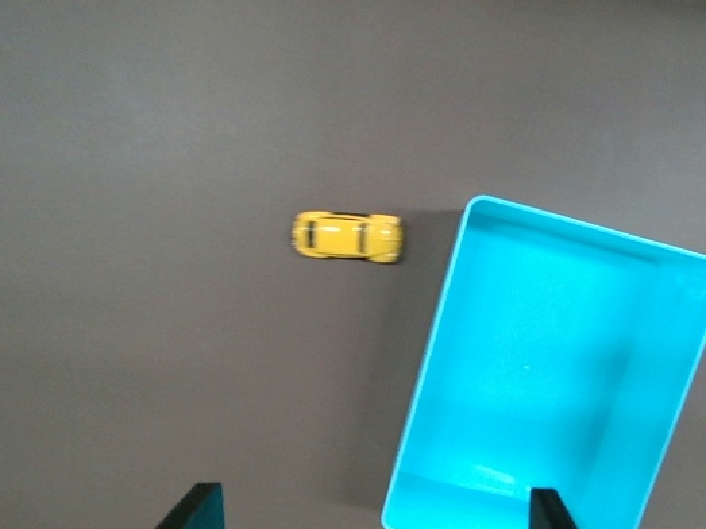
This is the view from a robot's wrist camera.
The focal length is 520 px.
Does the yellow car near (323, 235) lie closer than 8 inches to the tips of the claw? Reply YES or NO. NO
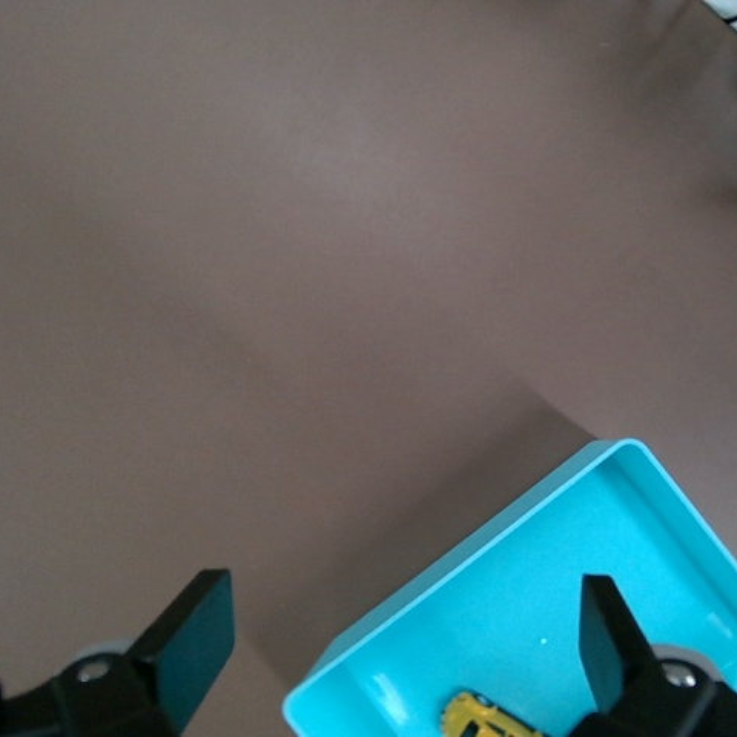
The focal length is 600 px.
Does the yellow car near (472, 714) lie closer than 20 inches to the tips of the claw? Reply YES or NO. YES
